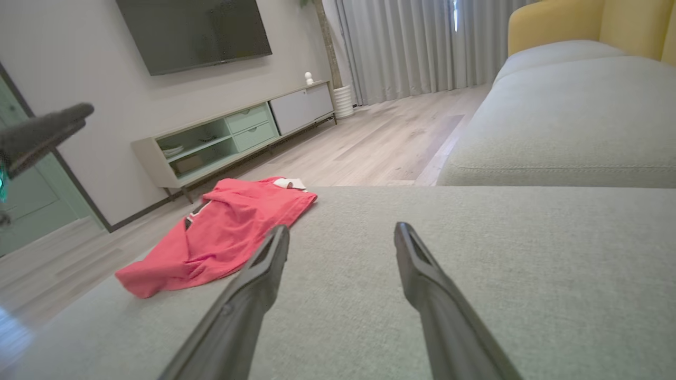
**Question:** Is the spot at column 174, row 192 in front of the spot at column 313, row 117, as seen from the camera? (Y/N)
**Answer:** Y

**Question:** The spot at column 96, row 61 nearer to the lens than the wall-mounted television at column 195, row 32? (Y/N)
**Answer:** Y

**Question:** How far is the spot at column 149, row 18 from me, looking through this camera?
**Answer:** 1.74m

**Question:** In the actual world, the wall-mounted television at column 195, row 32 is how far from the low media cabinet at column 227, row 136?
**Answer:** 0.86m

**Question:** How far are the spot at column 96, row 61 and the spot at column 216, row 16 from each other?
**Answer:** 0.99m

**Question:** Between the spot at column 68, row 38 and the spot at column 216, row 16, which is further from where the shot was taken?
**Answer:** the spot at column 216, row 16

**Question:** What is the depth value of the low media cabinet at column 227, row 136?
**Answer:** 2.04m

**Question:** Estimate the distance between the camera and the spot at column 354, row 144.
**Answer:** 2.13m

